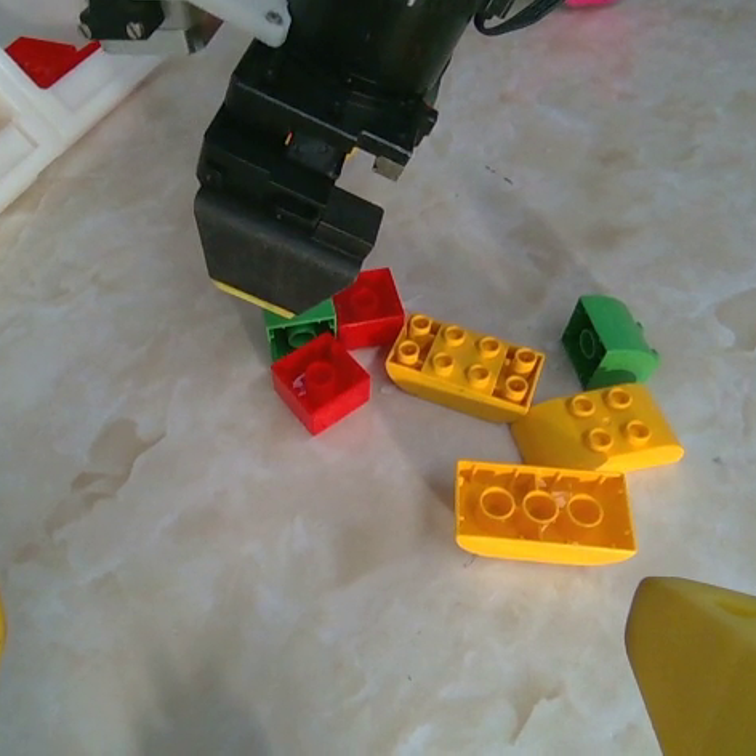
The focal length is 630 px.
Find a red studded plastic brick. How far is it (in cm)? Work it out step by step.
Position in the image: (316, 380)
Endpoints: (300, 348), (344, 417)
Size in pixels = sqrt((344 - 300)^2 + (417 - 348)^2) = 82 px
Physical size ≈ 3.6 cm
Depth = focal length * physical size / size in pixels = 630 * 3.6 / 82 = 27.7 cm
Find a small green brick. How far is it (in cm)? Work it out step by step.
Position in the image: (609, 351)
Endpoints: (586, 296), (625, 381)
Size in pixels = sqrt((625 - 586)^2 + (381 - 296)^2) = 94 px
Physical size ≈ 4.1 cm
Depth = focal length * physical size / size in pixels = 630 * 4.1 / 94 = 27.5 cm
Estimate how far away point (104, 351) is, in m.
0.32
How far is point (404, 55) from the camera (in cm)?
18.8
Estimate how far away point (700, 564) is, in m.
0.24
